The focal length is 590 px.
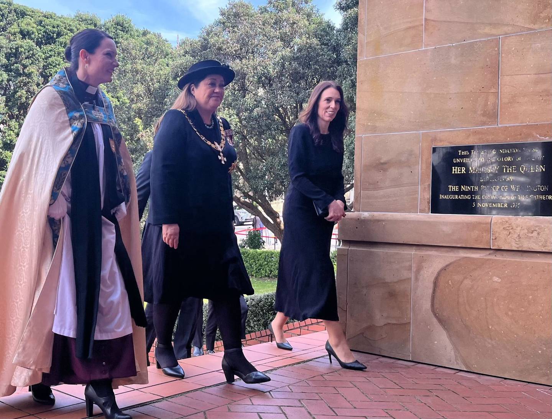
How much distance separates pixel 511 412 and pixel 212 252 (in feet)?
6.33

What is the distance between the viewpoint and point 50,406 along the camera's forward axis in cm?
313

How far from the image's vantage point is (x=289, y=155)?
437 cm

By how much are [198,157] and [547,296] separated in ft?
7.91

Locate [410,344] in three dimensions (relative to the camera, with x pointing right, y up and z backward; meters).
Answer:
(1.01, -1.01, -4.39)

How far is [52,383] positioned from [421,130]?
3028mm

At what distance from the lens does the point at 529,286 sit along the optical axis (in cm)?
386

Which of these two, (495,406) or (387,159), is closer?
(495,406)

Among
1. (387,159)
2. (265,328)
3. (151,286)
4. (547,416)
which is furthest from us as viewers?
(265,328)

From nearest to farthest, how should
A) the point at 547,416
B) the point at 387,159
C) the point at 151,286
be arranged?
the point at 547,416, the point at 151,286, the point at 387,159

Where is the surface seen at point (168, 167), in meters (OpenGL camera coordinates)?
(-0.64, 0.25, -3.51)

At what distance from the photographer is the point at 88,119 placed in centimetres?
304

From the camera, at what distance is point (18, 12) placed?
22.1 metres

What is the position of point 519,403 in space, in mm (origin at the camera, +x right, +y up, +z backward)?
(1416, -1129, -3406)

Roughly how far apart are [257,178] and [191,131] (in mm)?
12101

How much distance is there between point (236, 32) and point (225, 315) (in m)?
14.4

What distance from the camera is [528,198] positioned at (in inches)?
154

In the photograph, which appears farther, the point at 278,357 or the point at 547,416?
the point at 278,357

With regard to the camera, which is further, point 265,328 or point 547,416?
point 265,328

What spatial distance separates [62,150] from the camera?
9.52ft

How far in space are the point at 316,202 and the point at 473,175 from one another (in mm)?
1135

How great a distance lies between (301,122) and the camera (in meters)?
4.51

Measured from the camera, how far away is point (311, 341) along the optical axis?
203 inches
